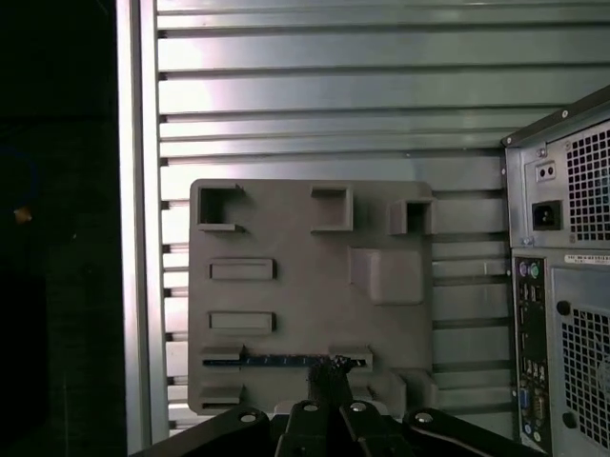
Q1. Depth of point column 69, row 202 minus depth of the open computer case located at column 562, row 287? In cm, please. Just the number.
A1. 85.7

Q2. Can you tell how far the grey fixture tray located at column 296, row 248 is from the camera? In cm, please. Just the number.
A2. 33.5

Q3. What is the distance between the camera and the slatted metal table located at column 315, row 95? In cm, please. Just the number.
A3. 34.6

